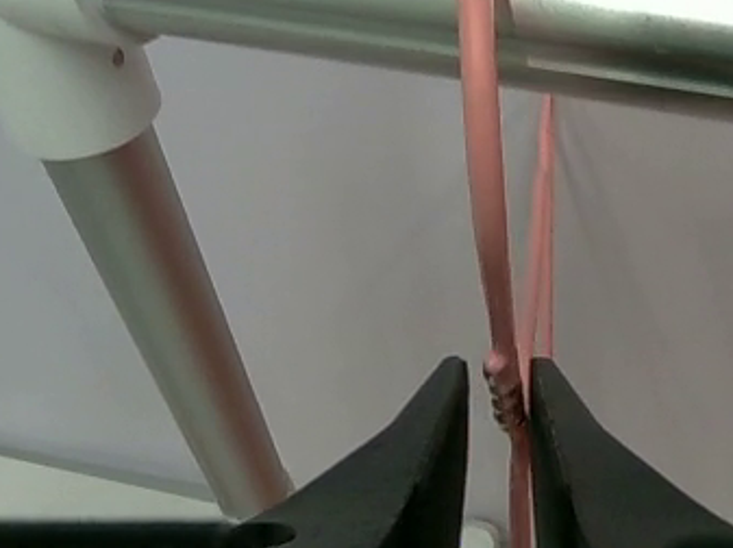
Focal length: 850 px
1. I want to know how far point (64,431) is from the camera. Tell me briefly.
About 0.763 m from the camera.
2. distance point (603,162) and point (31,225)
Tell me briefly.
~0.363 m
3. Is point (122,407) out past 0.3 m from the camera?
Yes
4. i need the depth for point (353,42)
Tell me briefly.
Approximately 0.105 m.
